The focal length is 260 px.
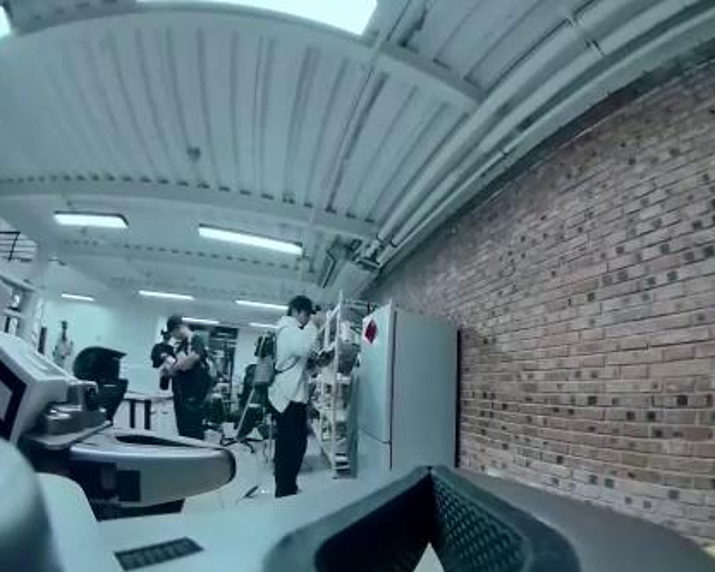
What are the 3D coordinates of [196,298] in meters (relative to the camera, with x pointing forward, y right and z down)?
(5.252, -3.295, 0.141)

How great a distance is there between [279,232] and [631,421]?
4.036 m

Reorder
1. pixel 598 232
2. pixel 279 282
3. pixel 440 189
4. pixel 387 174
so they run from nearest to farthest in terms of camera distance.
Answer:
pixel 598 232, pixel 440 189, pixel 387 174, pixel 279 282

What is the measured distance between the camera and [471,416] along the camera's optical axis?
4.741ft

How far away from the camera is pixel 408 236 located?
2669 mm

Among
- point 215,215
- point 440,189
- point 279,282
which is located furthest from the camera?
point 279,282

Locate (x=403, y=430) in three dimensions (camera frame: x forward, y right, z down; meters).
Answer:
(1.394, 0.241, 0.865)

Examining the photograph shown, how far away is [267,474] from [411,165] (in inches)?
130.47

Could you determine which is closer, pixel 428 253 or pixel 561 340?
pixel 561 340

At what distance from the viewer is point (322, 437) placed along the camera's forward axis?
3179 millimetres

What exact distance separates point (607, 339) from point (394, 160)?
7.142ft

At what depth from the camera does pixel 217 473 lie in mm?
141

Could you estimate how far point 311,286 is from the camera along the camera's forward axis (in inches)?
196.02

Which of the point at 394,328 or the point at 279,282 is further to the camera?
the point at 279,282

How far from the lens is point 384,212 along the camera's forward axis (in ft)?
9.992

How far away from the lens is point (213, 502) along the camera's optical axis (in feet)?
5.247

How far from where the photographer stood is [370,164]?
7.872 feet

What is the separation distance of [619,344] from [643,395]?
9.33 inches

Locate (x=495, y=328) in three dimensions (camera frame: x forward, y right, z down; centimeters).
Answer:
(143.6, 84.8, 25.0)

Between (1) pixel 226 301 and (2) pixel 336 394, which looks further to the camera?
(1) pixel 226 301

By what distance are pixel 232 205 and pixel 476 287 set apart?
266.7 centimetres

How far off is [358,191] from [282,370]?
190.4 centimetres

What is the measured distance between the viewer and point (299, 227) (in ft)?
11.779
